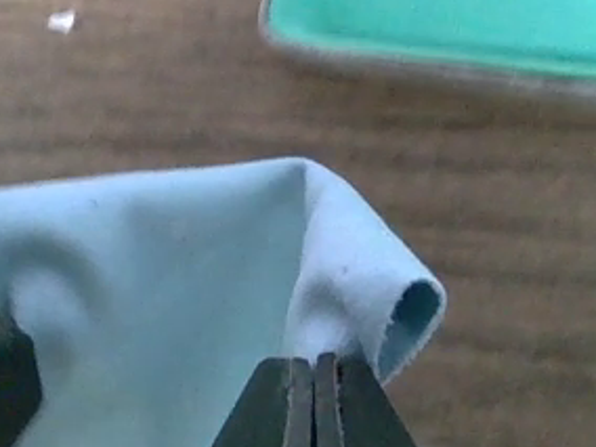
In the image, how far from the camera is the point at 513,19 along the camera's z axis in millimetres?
187

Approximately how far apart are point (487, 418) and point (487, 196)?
4.7 cm

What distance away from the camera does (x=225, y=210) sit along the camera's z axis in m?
0.138

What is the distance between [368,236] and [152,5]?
0.427 feet

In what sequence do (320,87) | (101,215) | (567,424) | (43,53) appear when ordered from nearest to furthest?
(101,215) → (567,424) → (320,87) → (43,53)

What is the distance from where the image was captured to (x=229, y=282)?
0.138 metres

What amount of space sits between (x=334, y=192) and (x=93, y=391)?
0.048 m

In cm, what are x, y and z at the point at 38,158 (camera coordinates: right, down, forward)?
(-6.9, -1.7, 21.7)

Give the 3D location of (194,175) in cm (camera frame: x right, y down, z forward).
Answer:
(-1.8, -0.9, 14.1)

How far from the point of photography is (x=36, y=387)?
0.118m

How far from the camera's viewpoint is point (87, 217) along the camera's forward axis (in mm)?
126

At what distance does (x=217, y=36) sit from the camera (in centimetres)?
20.9

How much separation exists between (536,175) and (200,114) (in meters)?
0.083

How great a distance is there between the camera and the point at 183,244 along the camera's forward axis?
135mm

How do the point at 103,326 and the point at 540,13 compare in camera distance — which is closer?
the point at 103,326

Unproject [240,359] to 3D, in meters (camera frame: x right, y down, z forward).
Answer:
(-0.010, 0.022, 0.140)

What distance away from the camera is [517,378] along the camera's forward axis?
6.96 inches

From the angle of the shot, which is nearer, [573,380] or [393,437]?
[393,437]

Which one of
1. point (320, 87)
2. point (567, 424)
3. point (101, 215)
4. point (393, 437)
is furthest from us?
point (320, 87)

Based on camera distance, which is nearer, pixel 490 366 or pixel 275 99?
pixel 490 366

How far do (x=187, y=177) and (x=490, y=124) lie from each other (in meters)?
0.080

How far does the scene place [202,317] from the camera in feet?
0.450

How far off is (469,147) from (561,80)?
2.7 cm
